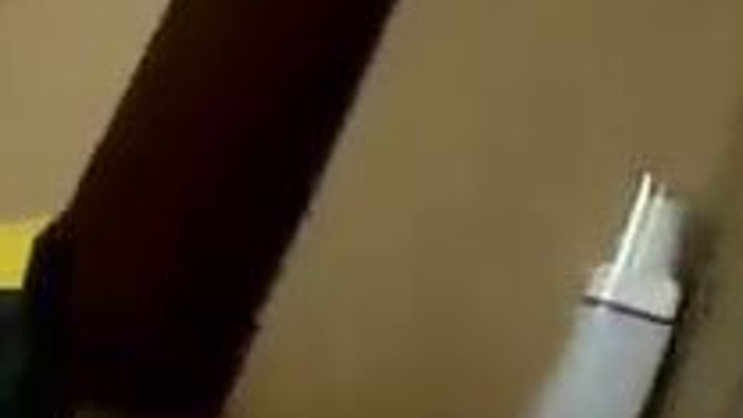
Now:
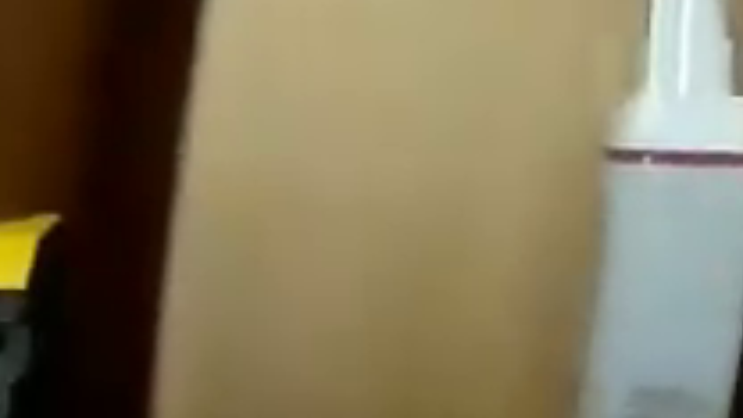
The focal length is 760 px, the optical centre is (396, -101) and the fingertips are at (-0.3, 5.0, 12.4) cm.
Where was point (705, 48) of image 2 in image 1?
[659, 245]
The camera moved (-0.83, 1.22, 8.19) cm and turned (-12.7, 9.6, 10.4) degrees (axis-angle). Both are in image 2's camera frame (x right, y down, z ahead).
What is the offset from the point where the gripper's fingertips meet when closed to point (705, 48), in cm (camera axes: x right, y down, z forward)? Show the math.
Match in image 1: (659, 245)
Lens distortion: too large to triangulate
Depth ≈ 13.3 cm
Right of the camera ≈ 5.8 cm
Down from the camera ≈ 2.8 cm
From the fingertips = (right, down, depth) - fingertips = (5.8, 2.8, 13.3) - (-0.3, 5.0, 12.4) = (6.1, -2.2, 0.9) cm
Between the fingers? no
